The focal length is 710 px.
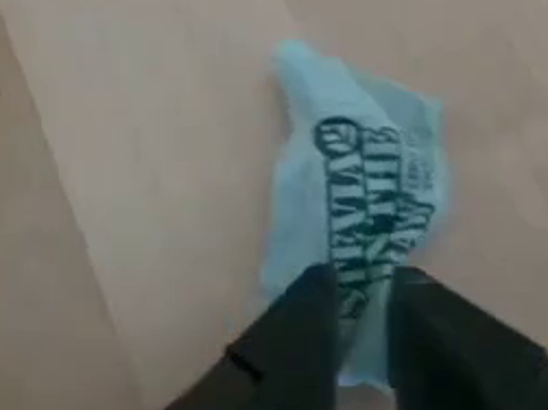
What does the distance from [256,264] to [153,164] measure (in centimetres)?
2.3

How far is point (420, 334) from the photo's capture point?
86 mm

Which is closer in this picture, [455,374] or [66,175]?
[455,374]

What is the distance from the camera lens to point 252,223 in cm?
11.3

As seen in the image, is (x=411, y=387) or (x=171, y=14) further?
(x=171, y=14)

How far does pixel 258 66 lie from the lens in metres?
0.12

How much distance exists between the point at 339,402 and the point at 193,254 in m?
0.03

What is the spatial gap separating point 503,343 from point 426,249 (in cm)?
3.6

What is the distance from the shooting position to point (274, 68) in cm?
11.8

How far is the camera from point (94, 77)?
11.6cm

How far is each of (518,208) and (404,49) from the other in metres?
0.03

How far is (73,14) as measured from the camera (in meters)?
0.12

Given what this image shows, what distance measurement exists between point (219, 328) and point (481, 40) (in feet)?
0.22

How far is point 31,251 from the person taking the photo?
11.0 cm

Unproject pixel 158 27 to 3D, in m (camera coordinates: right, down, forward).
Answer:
(-0.019, -0.030, 0.118)

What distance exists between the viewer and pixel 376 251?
10.6 cm

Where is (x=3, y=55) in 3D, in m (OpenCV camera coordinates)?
(-0.044, -0.025, 0.115)

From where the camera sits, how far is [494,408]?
6.5 cm

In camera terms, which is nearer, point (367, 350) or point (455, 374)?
point (455, 374)

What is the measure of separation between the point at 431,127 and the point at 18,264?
0.227ft

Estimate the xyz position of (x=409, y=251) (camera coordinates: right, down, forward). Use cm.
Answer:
(2.1, 0.7, 10.9)
